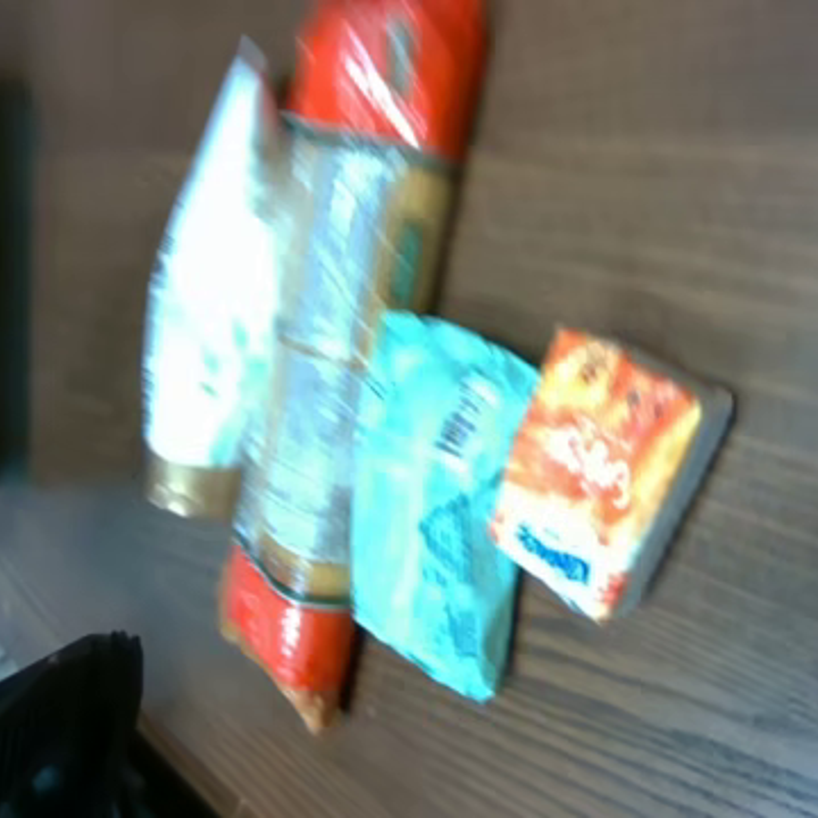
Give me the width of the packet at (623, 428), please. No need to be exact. The packet at (623, 428): about 54 mm.
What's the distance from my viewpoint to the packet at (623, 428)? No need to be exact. It's roughly 211 mm from the lens.
